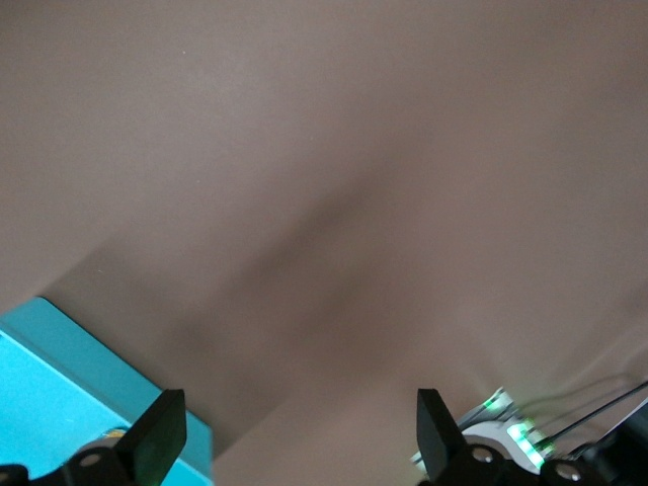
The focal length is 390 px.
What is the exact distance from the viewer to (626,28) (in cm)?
53.8

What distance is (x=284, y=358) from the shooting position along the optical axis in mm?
568

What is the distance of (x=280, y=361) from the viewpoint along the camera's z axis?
568mm

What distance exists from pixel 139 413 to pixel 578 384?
71.5 centimetres

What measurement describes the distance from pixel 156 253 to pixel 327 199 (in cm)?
22.9

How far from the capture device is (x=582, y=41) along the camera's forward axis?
531mm

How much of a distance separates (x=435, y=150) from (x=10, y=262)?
550mm

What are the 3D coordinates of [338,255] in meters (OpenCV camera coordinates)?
(0.016, 0.011, 0.543)

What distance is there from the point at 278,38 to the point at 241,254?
26.6cm

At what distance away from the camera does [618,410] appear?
2.405 feet

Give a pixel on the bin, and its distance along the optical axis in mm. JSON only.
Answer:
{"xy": [61, 366], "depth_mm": 413}

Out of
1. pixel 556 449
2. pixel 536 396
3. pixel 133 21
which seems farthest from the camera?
pixel 556 449

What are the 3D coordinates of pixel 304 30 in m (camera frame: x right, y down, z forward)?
(-0.027, -0.256, 0.460)

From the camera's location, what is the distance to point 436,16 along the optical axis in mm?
486

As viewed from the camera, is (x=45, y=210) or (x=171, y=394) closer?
(x=171, y=394)

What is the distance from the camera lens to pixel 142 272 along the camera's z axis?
19.55 inches

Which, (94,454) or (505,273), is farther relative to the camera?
(505,273)

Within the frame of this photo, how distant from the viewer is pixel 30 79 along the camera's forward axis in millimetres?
420
